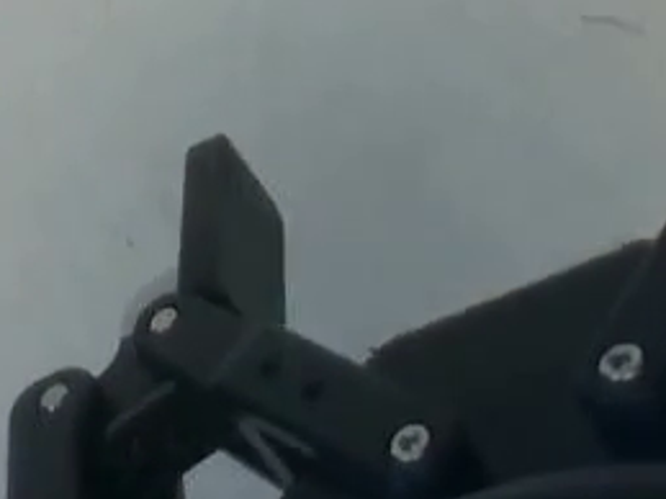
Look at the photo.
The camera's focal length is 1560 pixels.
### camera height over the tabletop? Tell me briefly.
The camera is at 0.372 meters.

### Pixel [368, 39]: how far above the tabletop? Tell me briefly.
Its height is 0.000 meters.

